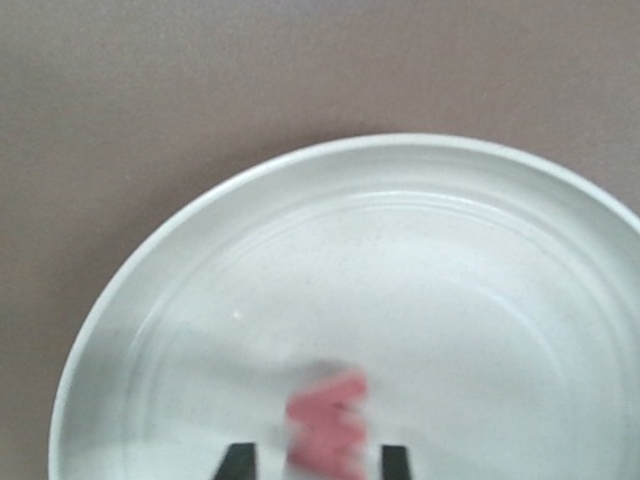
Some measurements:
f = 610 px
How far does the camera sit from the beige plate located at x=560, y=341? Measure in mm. Looks like 183 millimeters.
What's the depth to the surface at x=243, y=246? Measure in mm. The depth is 175 millimeters.
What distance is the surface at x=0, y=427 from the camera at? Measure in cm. I'd estimate 19.5 centimeters.
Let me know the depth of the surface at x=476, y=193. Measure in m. Depth: 0.169 meters.
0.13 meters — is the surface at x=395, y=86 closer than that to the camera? No
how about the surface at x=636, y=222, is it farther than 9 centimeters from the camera Yes
